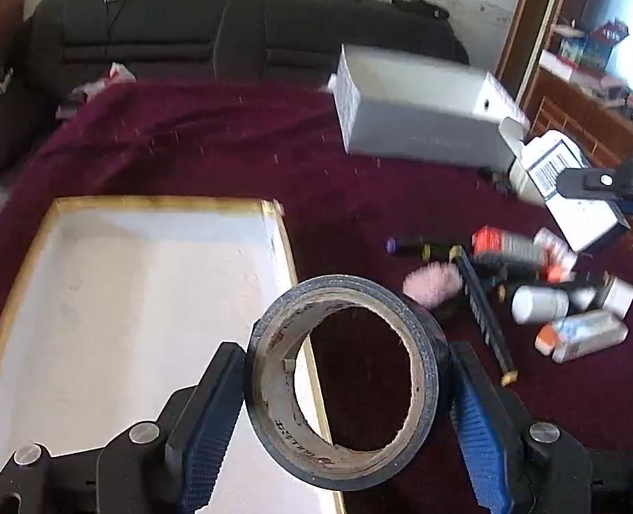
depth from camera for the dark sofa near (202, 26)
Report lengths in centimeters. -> around 132.3 cm
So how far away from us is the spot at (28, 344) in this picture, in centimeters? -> around 26.2 cm
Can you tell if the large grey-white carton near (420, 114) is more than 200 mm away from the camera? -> yes
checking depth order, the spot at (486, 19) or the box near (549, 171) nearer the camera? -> the box near (549, 171)
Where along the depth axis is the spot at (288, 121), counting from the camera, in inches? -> around 25.3 in
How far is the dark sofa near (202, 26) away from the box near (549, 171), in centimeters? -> around 145.8 cm
